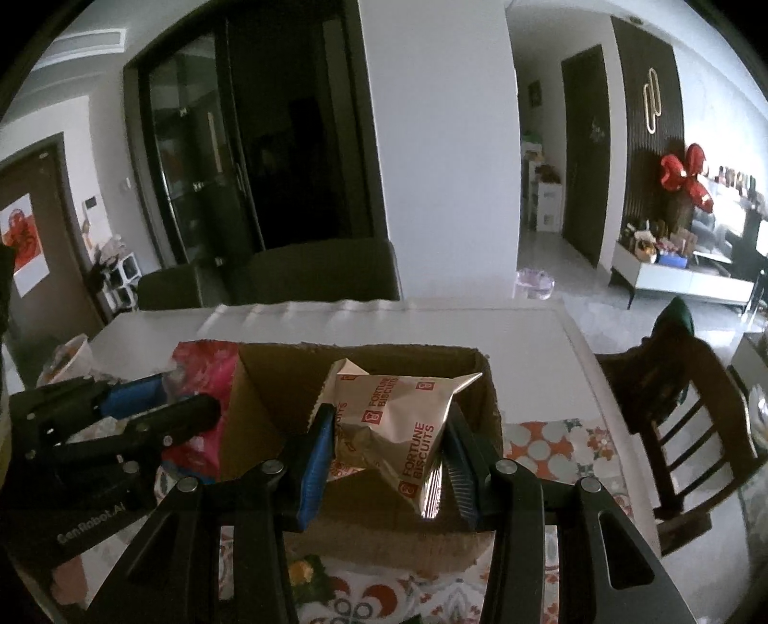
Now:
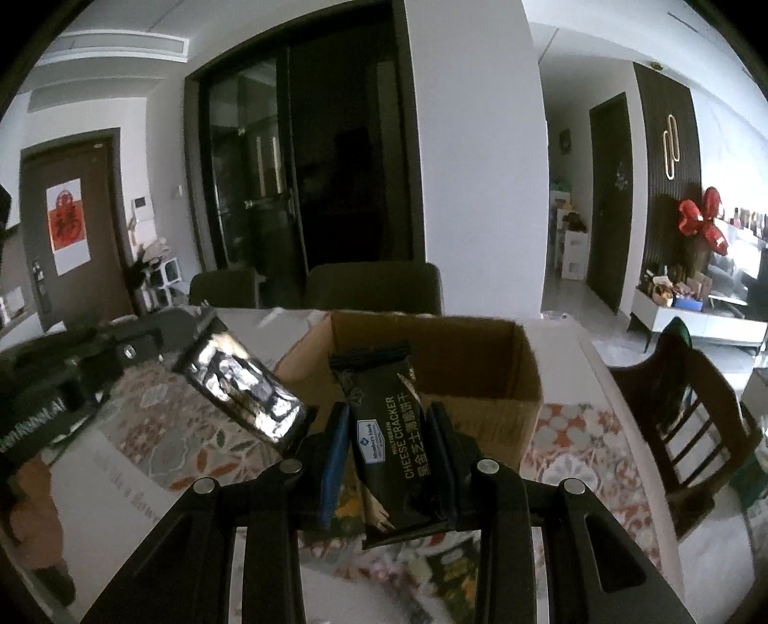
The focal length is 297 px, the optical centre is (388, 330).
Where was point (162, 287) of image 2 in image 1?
[122, 286]
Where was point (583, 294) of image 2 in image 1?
[559, 248]
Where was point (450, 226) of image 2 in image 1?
[412, 188]
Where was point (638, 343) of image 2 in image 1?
[620, 299]
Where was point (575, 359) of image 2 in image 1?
[559, 354]
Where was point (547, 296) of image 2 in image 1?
[522, 255]
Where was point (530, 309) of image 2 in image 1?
[504, 273]
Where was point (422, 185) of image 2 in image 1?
[378, 145]
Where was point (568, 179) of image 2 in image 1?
[538, 131]
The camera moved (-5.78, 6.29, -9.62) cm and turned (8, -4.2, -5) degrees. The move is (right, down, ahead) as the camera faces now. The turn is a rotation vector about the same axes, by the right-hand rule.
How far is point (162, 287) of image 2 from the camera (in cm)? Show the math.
Same point in image 1: (122, 286)
Lens distortion: too large to triangulate
Depth by eye ≈ 168.9 cm
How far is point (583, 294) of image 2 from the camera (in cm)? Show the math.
Same point in image 1: (559, 248)
Lens distortion: too large to triangulate
Depth by eye ≈ 263.4 cm
